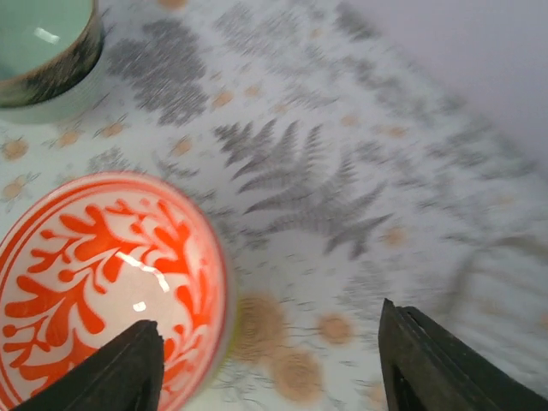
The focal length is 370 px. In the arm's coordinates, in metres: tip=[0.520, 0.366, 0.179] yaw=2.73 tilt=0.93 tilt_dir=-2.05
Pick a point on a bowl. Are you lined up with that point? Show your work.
Bowl: at (107, 261)
Where the gripper would land if lowered vertically: (252, 375)
Gap right in the picture ~ -0.083 m
Gap up in the picture ~ 0.053 m
Picture right, in the arm's axes = (cos(yaw), sin(yaw)) = (cos(2.73), sin(2.73)) = (-0.916, 0.400)
Picture up, in the arm's axes = (-sin(yaw), cos(yaw)) = (-0.400, -0.916)
Move = gap right * picture right + gap up * picture up = -0.083 * (-0.916, 0.400) + 0.053 * (-0.400, -0.916) = (0.055, -0.082) m
Goal = tip + move = (0.520, 0.366) + (0.055, -0.082) = (0.575, 0.284) m
Distance to move = sqrt(0.055**2 + (-0.082)**2) = 0.099 m
Lined up (within 0.02 m)? 0.099 >= 0.02, so no
